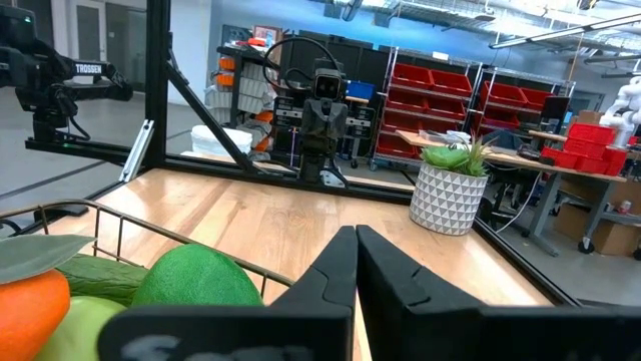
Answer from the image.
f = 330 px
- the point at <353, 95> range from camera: 4.2 metres
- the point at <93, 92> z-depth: 0.7 metres
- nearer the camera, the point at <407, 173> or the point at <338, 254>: the point at <338, 254>
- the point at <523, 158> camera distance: 2.6 metres
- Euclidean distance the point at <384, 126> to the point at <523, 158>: 1.9 metres
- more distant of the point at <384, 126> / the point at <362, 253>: the point at <384, 126>
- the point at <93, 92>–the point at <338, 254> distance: 0.9 metres
